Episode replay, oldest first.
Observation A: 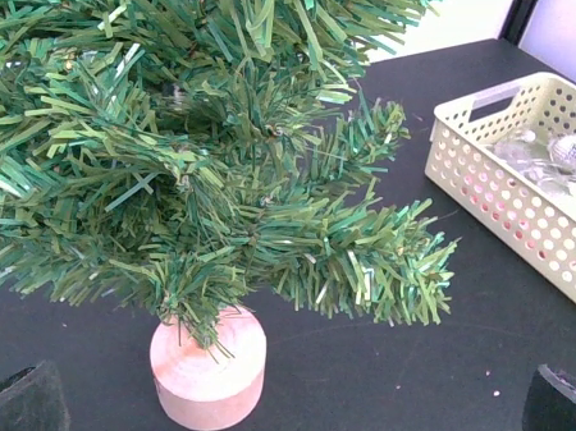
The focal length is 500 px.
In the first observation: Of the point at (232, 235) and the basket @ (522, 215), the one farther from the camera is the basket @ (522, 215).
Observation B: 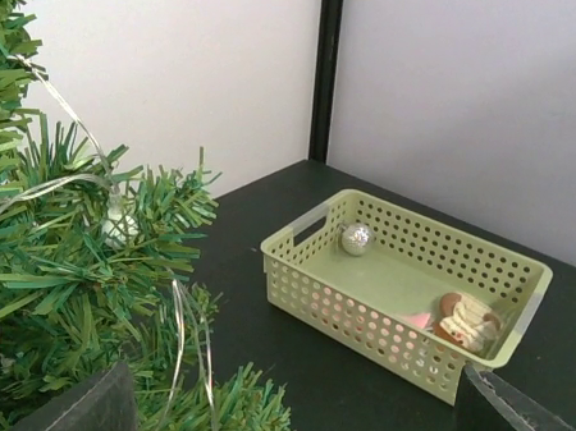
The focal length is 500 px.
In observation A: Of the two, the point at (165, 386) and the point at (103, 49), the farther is the point at (165, 386).
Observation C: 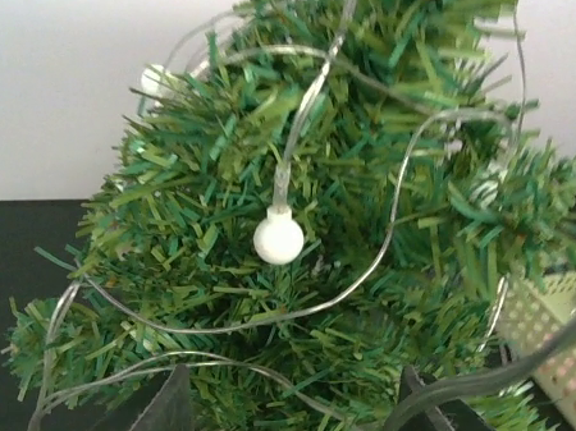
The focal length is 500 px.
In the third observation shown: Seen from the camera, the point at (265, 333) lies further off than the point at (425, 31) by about 46 millimeters.
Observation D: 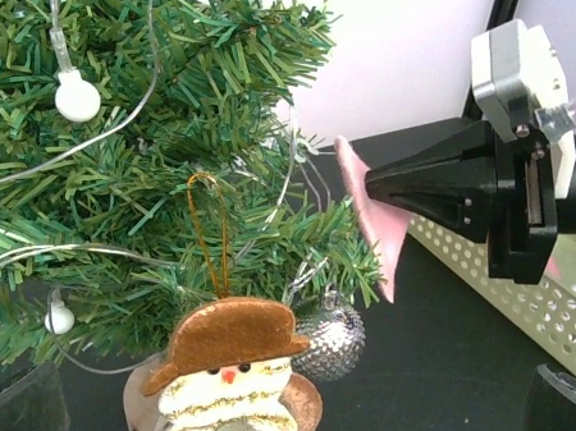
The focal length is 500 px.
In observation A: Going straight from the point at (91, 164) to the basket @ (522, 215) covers 422 millimeters.
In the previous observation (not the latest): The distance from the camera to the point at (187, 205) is 158 millimeters.
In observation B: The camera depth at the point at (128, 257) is 204 millimeters.
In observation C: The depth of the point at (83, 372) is 170 millimeters.
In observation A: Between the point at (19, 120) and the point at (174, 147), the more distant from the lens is the point at (19, 120).
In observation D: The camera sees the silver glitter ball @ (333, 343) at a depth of 255 millimeters.
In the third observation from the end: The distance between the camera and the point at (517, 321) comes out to 511 millimeters.
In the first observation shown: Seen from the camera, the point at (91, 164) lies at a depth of 174 millimeters.
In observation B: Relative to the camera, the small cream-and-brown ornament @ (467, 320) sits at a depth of 598 millimeters.
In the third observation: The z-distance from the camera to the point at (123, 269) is 150 millimeters.
